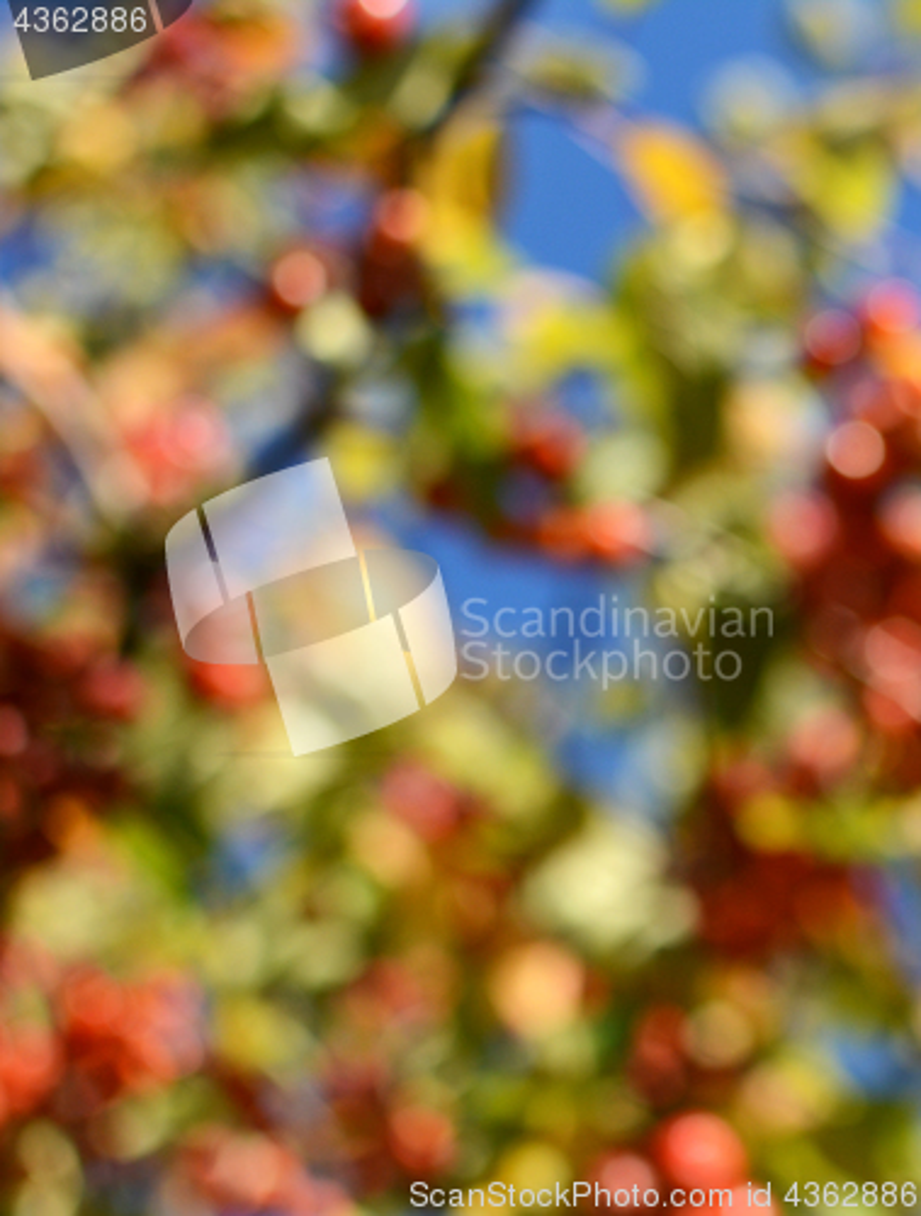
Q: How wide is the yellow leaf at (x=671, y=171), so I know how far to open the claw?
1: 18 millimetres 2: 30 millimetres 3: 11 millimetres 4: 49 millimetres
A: 2
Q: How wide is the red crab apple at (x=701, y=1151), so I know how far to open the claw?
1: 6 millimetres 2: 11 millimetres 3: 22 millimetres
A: 3
